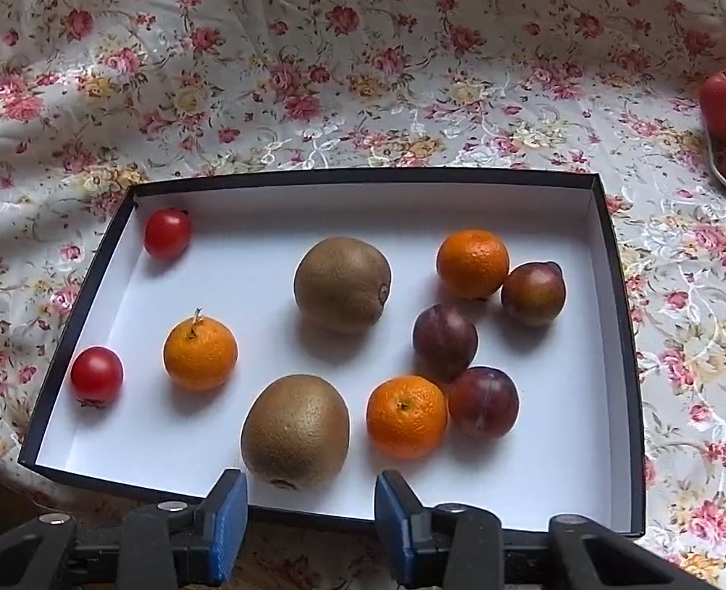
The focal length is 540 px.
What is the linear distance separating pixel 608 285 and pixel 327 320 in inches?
6.28

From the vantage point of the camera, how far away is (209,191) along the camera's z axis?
0.359 m

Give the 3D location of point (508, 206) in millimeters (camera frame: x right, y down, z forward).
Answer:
(93, -57, 334)

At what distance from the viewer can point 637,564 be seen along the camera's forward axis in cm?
7.3

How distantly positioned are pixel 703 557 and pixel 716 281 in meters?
0.180

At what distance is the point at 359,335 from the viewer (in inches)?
12.16

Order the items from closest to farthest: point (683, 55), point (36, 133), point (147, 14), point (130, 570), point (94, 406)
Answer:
1. point (130, 570)
2. point (94, 406)
3. point (36, 133)
4. point (147, 14)
5. point (683, 55)

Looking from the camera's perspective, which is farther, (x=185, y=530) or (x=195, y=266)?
(x=195, y=266)

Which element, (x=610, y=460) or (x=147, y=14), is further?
(x=147, y=14)

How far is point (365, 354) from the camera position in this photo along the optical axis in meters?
0.302

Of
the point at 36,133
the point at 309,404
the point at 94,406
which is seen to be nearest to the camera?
the point at 309,404

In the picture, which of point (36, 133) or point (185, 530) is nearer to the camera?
point (185, 530)

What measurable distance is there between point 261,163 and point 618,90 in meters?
0.325

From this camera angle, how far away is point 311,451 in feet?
0.775

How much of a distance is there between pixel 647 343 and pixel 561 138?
188 mm

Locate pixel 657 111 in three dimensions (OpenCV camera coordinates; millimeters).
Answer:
(262, -167, 410)

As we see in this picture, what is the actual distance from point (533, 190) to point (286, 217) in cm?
16.4

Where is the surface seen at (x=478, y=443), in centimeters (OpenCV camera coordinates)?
(6.0, 7.4, 26.4)

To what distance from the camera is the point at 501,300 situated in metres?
0.293

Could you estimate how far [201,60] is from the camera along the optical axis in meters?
0.407

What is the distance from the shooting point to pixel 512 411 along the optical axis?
0.250 meters

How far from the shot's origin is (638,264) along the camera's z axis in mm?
317

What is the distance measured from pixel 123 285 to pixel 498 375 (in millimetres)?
258
